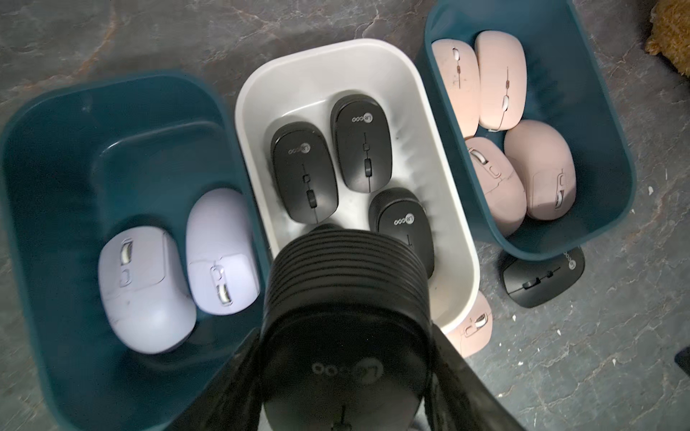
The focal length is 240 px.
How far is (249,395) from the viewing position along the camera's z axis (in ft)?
0.225

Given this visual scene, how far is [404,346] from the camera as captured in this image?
0.068 m

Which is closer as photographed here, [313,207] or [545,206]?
[313,207]

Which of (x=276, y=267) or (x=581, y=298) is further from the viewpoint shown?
(x=581, y=298)

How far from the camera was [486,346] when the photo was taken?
0.271 meters

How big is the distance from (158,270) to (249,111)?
0.151 m

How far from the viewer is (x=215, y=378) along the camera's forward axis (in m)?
0.065

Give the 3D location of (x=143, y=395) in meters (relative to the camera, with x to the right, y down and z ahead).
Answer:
(-0.169, 0.149, 0.203)

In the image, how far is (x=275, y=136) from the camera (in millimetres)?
232

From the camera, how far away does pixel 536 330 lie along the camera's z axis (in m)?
0.279

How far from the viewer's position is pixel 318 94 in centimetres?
24.8

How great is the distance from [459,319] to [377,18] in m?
0.308

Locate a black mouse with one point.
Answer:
(343, 335)

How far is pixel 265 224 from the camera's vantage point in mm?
187

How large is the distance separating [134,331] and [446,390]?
24.7 cm

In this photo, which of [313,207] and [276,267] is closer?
[276,267]

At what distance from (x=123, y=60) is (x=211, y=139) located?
12.0cm

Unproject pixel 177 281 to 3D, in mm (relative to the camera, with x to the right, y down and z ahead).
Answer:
(-150, 64, 218)
